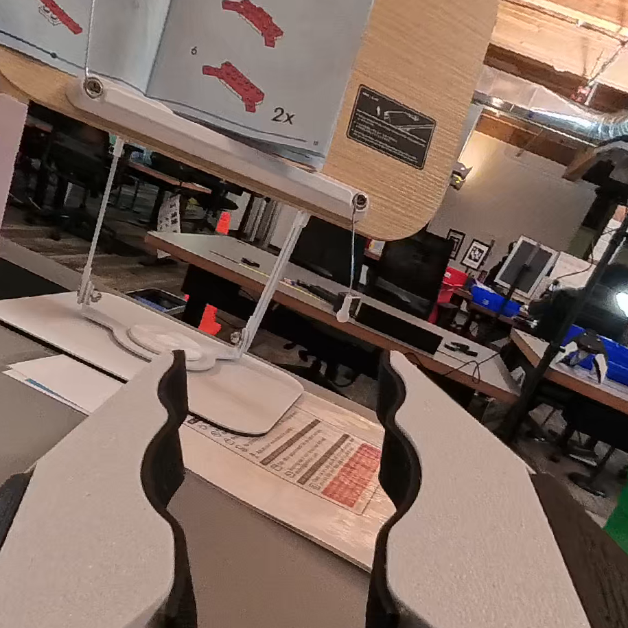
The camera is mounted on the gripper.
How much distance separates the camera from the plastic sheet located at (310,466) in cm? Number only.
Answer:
35.6
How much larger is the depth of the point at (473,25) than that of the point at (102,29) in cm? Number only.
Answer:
10.8
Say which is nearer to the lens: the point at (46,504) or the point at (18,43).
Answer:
point at (46,504)
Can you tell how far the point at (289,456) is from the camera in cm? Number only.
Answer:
35.8
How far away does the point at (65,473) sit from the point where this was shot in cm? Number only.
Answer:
8.7
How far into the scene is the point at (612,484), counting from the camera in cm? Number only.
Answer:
361.6
